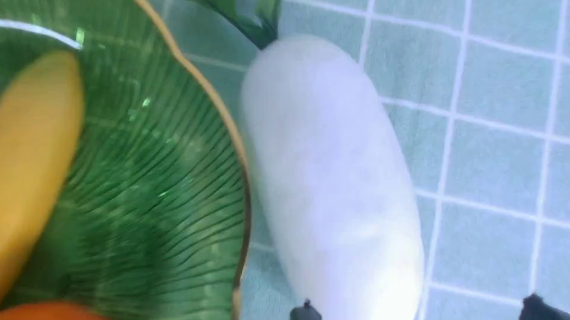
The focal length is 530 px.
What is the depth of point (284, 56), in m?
0.215
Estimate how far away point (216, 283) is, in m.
0.228
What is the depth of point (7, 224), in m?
0.195
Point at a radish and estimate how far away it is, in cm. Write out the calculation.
Position in the image: (329, 190)
Edges: (255, 187), (397, 139)
Apparent span = sqrt((397 - 255)^2 + (187 - 139)^2) = 150 px
Actual span: about 6.0 cm
Distance = focal length * actual span / apparent span = 530 * 6.0 / 150 = 21.2 cm
